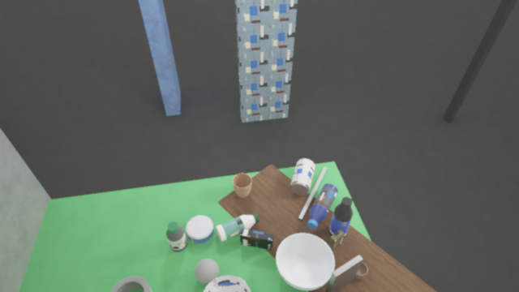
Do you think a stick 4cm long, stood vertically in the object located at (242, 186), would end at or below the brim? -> yes
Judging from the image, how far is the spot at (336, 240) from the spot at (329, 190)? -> about 19cm
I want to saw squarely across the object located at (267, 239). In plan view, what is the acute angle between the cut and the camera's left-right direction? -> about 79 deg
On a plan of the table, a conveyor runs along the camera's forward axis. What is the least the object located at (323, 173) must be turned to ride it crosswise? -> about 63 deg
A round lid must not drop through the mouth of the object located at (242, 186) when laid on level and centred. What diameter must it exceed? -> about 6cm
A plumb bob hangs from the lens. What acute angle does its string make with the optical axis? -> about 46 deg
